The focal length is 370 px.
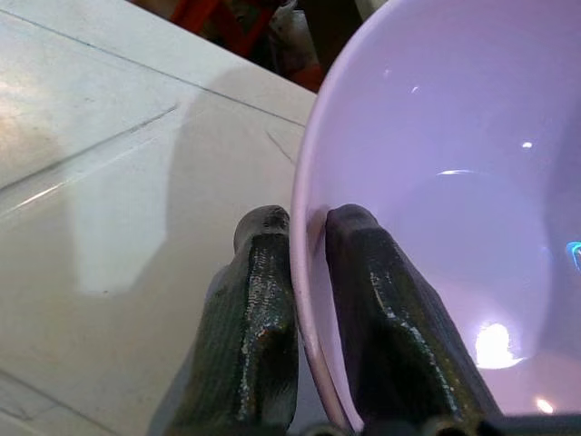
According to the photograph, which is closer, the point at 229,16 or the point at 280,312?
the point at 280,312

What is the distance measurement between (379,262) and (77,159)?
3.59 inches

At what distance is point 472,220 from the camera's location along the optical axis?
5.07 inches

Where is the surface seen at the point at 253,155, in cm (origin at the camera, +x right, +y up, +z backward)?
(-1.4, 2.2, -14.1)

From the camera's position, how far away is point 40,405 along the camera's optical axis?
0.08 meters

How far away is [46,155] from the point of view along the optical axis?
10.2 cm

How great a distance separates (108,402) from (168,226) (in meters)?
0.05

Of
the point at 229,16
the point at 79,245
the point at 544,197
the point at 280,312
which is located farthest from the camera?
the point at 229,16

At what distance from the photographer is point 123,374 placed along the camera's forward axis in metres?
0.09

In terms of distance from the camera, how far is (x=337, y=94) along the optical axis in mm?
79

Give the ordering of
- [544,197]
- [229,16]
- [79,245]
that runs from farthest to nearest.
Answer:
1. [229,16]
2. [544,197]
3. [79,245]

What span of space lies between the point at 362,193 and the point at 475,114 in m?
0.05

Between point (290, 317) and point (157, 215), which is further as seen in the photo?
point (157, 215)

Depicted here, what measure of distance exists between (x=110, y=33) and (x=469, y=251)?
14.9 centimetres

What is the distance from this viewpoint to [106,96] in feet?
0.40

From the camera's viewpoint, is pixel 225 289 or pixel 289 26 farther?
pixel 289 26

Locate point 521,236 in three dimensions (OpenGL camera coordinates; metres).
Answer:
(0.084, -0.009, -0.132)

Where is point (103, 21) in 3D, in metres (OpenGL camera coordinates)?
(-0.067, 0.069, -0.132)

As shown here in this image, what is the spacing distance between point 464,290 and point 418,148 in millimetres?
51

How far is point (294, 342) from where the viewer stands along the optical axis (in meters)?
0.07

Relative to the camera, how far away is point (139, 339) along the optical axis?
95mm

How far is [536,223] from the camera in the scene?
13.3cm
